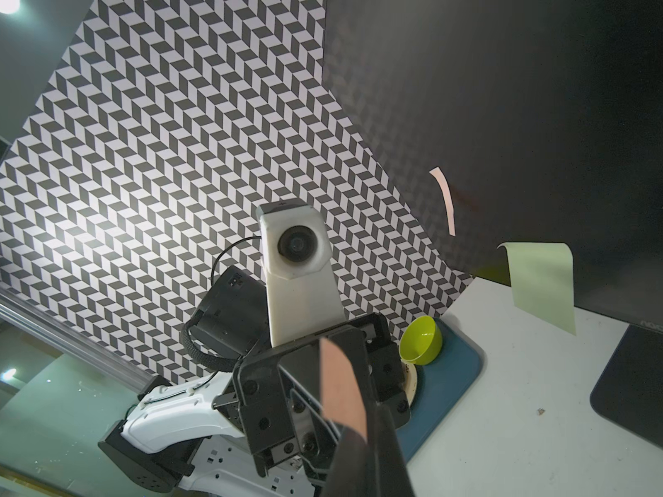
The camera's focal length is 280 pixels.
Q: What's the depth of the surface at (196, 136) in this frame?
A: About 0.586 metres.
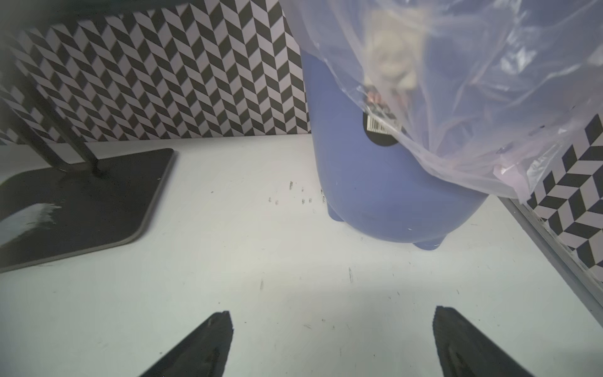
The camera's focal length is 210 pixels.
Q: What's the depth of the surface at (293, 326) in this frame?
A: About 0.185 metres.
